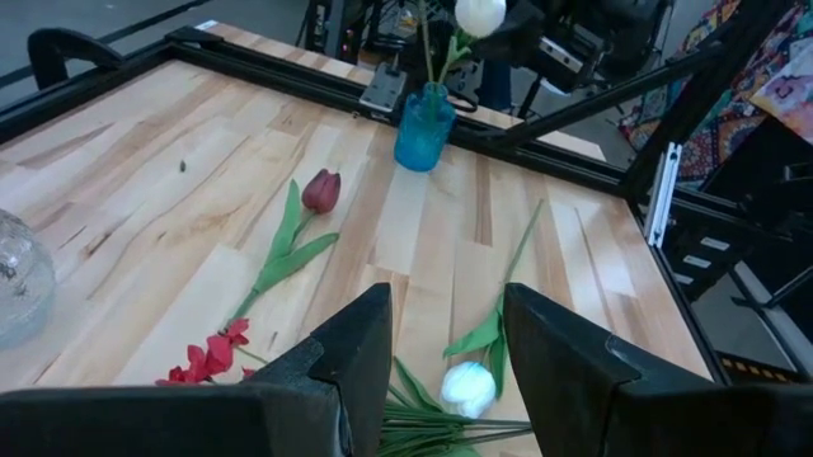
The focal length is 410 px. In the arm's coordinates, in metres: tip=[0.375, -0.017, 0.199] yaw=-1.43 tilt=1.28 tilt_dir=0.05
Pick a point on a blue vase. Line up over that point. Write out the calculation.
Blue vase: pixel (422, 127)
Spot straight below the gripper: below the picture
Gap right in the picture ≈ 0.040 m
Gap up in the picture ≈ 0.415 m
Picture right, in the arm's axes = (cos(yaw), sin(yaw)) = (cos(-1.43), sin(-1.43)) = (0.140, -0.990)
Picture up, in the arm's axes = (-sin(yaw), cos(yaw)) = (0.990, 0.140)
Move = gap right * picture right + gap up * picture up = 0.040 * (0.140, -0.990) + 0.415 * (0.990, 0.140) = (0.416, 0.019) m
Target = tip + move = (0.375, -0.017) + (0.416, 0.019) = (0.791, 0.002) m
Length of the move = sqrt(0.416^2 + 0.019^2) = 0.416 m
Already lined up (within 0.02 m)? 0.416 >= 0.02, so no
